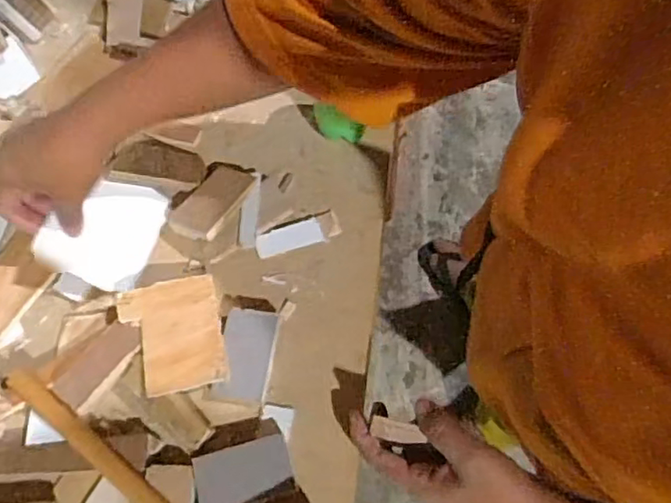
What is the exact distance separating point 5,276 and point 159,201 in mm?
156

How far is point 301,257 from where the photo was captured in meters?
0.55

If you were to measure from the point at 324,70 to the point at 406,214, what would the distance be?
3.441 ft

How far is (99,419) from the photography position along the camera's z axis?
0.50m

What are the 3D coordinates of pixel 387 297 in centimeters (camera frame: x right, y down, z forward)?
(12.0, 10.7, 136.9)

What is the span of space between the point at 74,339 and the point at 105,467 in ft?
0.39

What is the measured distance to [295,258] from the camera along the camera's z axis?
1.785 ft

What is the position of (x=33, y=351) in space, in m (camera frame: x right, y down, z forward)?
(-0.268, 0.089, 0.526)

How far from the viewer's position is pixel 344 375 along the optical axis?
50.0 cm

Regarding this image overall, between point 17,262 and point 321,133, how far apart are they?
0.31m

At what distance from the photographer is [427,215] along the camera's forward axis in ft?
4.68

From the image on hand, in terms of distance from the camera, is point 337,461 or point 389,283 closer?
point 337,461

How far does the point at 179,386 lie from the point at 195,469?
6.7cm

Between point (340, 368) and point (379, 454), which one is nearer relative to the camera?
point (379, 454)

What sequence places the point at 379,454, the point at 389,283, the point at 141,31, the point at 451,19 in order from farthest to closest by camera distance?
1. the point at 389,283
2. the point at 141,31
3. the point at 379,454
4. the point at 451,19

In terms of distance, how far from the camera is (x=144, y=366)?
1.569 ft

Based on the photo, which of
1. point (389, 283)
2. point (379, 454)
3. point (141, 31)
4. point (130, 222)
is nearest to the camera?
point (379, 454)

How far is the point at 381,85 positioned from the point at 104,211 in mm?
272

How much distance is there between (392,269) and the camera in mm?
1388

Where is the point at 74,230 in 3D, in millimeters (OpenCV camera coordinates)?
(-222, -18, 504)

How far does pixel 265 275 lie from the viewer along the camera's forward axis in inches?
21.22

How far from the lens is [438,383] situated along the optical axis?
1.28 metres

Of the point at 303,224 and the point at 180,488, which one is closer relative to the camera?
the point at 180,488
